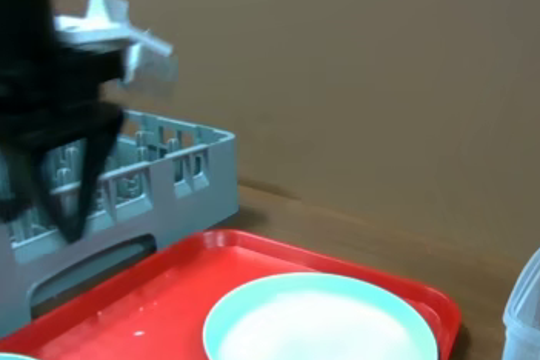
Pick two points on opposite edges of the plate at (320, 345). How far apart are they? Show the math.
Real span ≈ 17.9 cm
Opposite edges: (206, 351), (437, 351)
Apparent span = 437 - 206 = 231 px
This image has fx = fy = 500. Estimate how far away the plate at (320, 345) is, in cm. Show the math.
Depth = focal length × real span / apparent span = 500 × 17.9 / 231 = 38.7 cm
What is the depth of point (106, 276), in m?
0.475
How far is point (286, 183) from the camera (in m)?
0.722
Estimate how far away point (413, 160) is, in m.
0.620
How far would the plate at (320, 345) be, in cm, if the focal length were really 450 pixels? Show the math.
Depth = focal length × real span / apparent span = 450 × 17.9 / 231 = 34.9 cm
